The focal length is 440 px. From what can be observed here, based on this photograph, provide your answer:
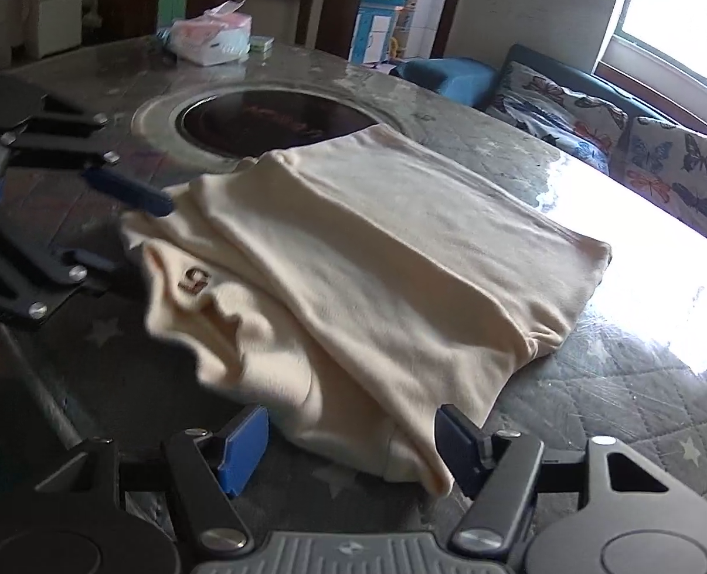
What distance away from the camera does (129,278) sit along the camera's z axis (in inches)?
8.09

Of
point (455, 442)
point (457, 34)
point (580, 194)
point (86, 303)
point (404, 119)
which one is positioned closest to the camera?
point (455, 442)

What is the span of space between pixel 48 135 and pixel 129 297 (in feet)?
0.340

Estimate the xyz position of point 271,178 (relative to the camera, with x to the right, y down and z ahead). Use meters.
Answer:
(-0.058, -0.077, 0.299)

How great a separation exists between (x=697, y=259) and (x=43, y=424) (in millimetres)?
679

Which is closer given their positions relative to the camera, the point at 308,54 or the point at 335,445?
the point at 335,445

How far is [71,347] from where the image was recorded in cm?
18.9

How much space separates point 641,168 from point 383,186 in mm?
1787

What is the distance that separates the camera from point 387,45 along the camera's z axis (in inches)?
140.05

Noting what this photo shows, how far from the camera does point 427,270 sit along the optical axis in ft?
0.828

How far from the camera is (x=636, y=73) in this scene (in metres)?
1.976

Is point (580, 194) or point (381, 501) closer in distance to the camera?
point (381, 501)

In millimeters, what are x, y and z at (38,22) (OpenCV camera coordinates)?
(-2879, -2487, 2615)

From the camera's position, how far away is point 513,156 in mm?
519

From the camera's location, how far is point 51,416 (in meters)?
0.158

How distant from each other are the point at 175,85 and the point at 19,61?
427.7 cm

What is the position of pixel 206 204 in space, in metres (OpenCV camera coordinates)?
(-0.095, -0.055, 0.268)

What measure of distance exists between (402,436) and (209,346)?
0.319 feet

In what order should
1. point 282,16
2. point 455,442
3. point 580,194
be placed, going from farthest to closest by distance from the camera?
1. point 282,16
2. point 580,194
3. point 455,442

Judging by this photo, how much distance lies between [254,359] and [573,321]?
8.31 inches

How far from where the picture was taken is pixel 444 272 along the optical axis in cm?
24.9

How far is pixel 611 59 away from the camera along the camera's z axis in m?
2.029

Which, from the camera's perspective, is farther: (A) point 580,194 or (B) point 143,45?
(B) point 143,45
